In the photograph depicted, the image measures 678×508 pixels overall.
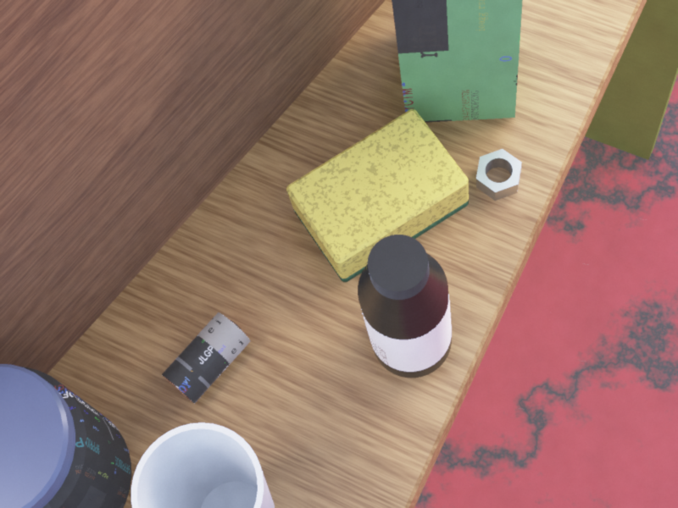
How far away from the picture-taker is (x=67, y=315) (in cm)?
69.0

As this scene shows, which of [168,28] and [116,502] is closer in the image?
[168,28]

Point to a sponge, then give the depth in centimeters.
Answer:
(379, 192), 69.3 centimeters

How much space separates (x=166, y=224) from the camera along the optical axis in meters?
0.72

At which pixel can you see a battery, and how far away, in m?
(206, 357), 0.680 m

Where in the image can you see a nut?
[498, 162]

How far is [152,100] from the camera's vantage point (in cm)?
62.3

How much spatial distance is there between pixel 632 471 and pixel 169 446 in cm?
92.5

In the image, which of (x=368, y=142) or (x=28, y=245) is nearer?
(x=28, y=245)

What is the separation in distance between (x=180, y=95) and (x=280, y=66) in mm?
95

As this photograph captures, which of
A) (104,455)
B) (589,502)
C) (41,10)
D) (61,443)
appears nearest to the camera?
(41,10)

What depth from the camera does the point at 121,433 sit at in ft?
2.28

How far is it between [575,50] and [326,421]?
28.8 centimetres

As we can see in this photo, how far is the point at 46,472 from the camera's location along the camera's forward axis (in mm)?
578

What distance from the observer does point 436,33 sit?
64.7 cm

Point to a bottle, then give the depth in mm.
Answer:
[406,306], 589 mm

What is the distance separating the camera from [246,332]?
2.330 ft

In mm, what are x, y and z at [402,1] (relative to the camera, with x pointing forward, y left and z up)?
(617, -34, 134)

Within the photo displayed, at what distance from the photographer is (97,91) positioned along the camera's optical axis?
57.7cm

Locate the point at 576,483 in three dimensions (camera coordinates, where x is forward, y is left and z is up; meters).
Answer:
(1.398, -0.285, -0.276)

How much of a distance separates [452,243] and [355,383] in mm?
106
